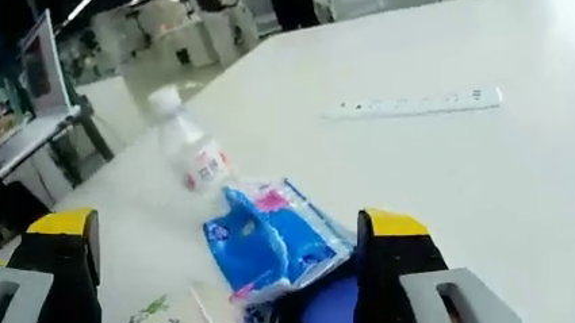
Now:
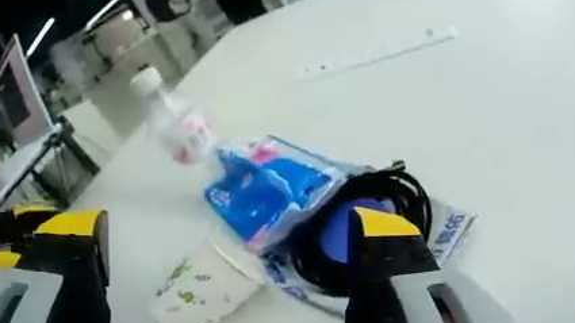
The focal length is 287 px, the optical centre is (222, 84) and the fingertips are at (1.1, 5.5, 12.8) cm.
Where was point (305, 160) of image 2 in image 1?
[312, 220]
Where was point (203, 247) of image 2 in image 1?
[183, 292]
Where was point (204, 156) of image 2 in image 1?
[212, 188]
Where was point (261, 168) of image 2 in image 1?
[265, 219]
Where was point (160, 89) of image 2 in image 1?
[177, 112]
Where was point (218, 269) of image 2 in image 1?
[192, 317]
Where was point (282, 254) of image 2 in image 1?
[263, 312]
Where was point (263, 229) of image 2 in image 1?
[249, 286]
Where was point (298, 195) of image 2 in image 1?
[295, 262]
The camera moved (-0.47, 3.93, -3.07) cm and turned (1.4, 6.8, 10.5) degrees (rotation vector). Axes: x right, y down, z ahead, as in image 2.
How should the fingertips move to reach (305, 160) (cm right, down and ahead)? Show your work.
Match in image 1: (312, 220)
Lens distortion: too large to triangulate
Estimated depth ≈ 25.5 cm
Right of the camera ≈ 7.8 cm
Down from the camera ≈ 7.1 cm
Offset = (right, down, depth) - fingertips = (7.8, 7.1, 25.5) - (1.1, 5.5, 12.8) = (6.7, 1.6, 12.7) cm
Between the fingers? no
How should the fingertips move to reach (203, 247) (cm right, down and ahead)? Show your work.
Match in image 1: (183, 292)
Lens distortion: too large to triangulate
Estimated depth ≈ 19.8 cm
Right of the camera ≈ -1.5 cm
Down from the camera ≈ 12.8 cm
Offset = (right, down, depth) - fingertips = (-1.5, 12.8, 19.8) - (1.1, 5.5, 12.8) = (-2.6, 7.3, 7.0) cm
Between the fingers? no
